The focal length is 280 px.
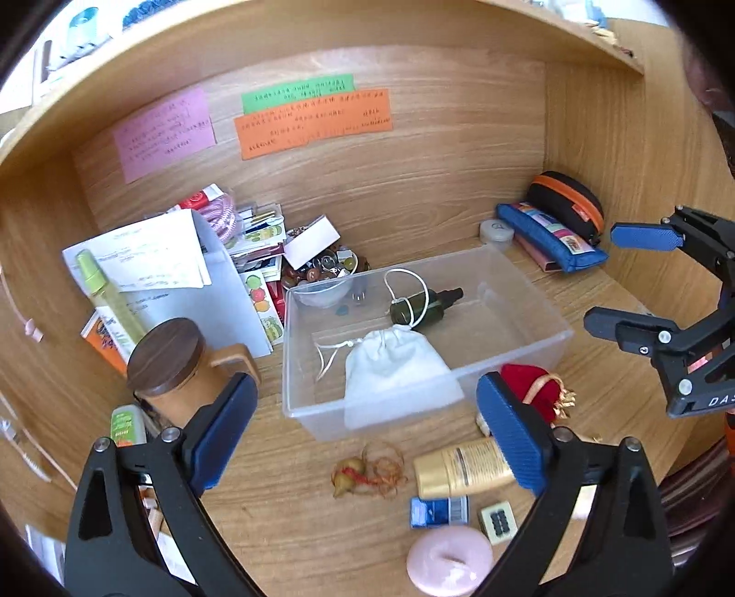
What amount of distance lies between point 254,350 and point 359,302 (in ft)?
0.48

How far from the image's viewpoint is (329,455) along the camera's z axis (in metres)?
0.23

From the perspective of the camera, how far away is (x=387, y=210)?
41.7 cm

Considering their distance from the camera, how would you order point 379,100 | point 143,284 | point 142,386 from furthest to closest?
point 379,100 → point 143,284 → point 142,386

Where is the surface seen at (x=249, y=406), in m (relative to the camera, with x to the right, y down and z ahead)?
(-0.047, 0.044, 0.100)

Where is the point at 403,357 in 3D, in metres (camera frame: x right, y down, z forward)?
(0.033, 0.055, 0.256)

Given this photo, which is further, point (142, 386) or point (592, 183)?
point (592, 183)

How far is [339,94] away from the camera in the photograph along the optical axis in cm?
29.5

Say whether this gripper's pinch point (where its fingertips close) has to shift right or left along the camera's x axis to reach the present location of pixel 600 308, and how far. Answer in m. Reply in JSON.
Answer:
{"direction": "right", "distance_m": 0.117}

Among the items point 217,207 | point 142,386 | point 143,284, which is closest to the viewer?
point 142,386

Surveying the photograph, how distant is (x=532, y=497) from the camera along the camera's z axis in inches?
6.47

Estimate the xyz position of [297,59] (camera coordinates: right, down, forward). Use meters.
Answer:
(-0.087, -0.295, 0.250)

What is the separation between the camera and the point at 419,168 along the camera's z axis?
392 millimetres

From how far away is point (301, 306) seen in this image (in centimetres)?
32.4

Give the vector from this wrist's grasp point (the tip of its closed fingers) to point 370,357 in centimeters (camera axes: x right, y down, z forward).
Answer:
(0.3, 2.2, 13.7)

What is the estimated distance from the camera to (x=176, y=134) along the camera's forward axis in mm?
256

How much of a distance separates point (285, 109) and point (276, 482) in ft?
1.36

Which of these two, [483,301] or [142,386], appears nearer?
[142,386]

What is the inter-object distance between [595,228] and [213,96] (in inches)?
22.65

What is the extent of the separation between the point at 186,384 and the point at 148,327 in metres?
0.15

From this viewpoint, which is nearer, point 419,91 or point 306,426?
point 306,426

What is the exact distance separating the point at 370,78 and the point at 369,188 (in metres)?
0.16

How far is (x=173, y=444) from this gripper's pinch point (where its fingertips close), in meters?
0.09

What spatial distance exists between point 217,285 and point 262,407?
0.461 ft

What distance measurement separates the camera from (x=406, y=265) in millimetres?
319

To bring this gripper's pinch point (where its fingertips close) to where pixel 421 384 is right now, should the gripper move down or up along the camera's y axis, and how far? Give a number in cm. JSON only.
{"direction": "down", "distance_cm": 2.9}

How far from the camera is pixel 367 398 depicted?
197 mm
